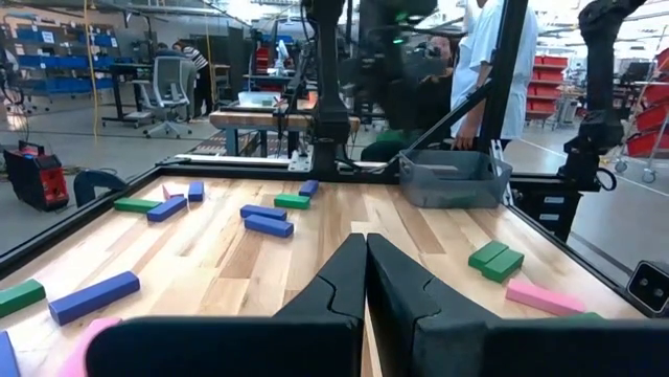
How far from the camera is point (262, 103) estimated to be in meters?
2.161

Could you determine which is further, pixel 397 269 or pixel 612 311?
pixel 612 311

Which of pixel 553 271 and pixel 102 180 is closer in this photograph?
pixel 553 271

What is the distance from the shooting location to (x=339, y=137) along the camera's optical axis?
0.740m

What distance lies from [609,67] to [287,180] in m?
0.733

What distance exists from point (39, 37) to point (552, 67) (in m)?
6.374

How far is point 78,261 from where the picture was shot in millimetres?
423

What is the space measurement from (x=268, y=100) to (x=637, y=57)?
430.5cm

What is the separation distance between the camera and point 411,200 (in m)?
0.671

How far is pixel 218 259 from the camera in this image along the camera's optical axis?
1.466 feet

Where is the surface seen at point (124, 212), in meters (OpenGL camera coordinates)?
(-0.356, -0.034, -0.566)

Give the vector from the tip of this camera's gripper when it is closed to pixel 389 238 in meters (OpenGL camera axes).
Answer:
(0.071, -0.053, -0.416)

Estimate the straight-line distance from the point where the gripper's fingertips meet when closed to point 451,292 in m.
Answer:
0.044

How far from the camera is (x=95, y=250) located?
0.446m

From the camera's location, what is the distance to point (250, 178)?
765mm

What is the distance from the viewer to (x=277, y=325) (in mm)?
33

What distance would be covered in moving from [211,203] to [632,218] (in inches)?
143.97

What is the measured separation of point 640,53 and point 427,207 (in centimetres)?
480.0

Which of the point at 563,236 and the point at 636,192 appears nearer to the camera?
the point at 563,236

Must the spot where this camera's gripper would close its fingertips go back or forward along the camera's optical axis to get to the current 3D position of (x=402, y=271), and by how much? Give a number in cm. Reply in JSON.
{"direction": "back", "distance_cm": 3.2}

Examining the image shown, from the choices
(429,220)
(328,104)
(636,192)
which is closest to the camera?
(429,220)

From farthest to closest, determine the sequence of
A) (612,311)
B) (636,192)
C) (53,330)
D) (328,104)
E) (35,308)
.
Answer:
(636,192), (328,104), (612,311), (35,308), (53,330)

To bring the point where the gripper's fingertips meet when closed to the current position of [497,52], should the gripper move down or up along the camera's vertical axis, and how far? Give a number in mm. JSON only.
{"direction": "up", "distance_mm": 301}

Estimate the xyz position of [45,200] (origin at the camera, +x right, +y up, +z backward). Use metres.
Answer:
(-2.227, -0.069, -2.562)

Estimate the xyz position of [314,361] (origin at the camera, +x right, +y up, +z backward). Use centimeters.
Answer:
(-0.2, -1.8, -3.5)

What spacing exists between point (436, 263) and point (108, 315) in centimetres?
38.7

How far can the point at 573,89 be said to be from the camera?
4358mm
